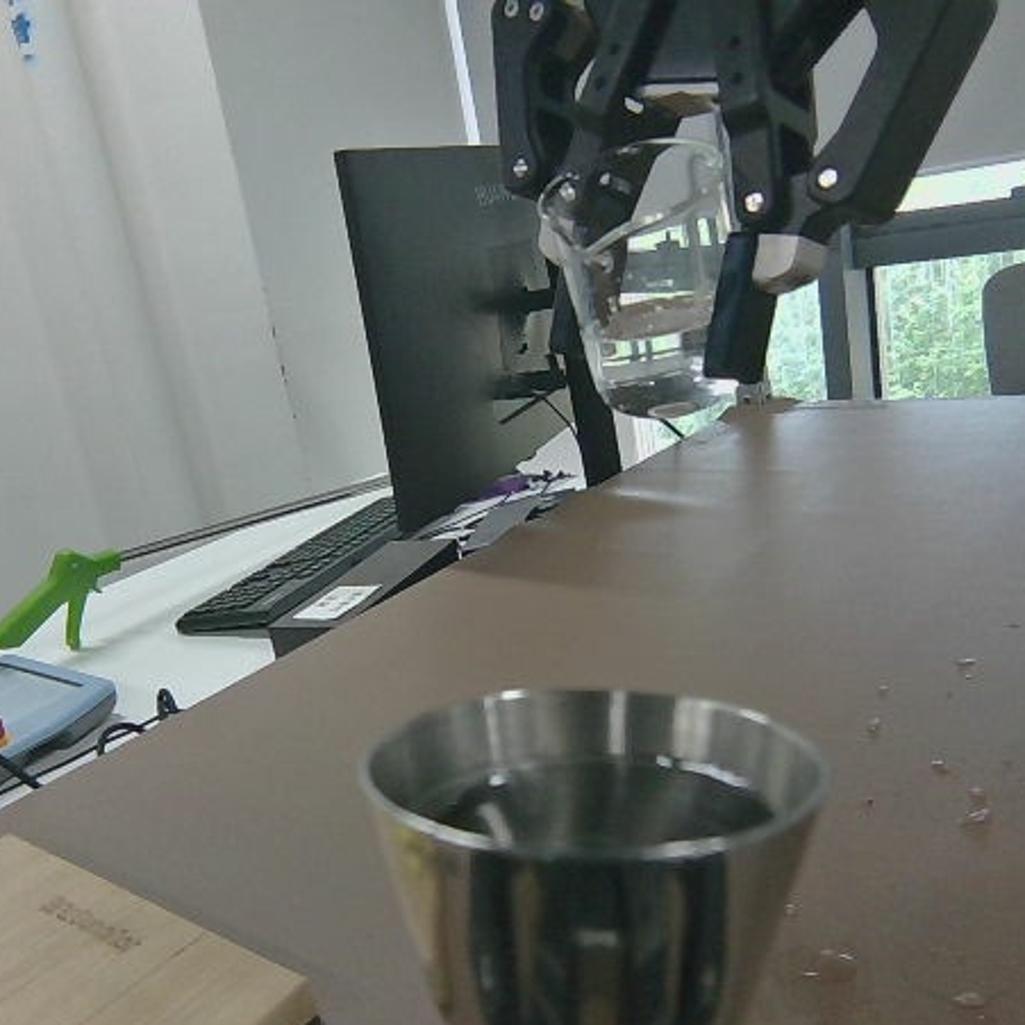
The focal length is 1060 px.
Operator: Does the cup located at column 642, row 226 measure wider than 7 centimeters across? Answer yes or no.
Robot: no
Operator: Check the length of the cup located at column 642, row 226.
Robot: The actual length of the cup located at column 642, row 226 is close to 7.1 centimeters.
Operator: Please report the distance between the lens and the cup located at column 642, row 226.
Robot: The depth of the cup located at column 642, row 226 is 26.9 centimeters.
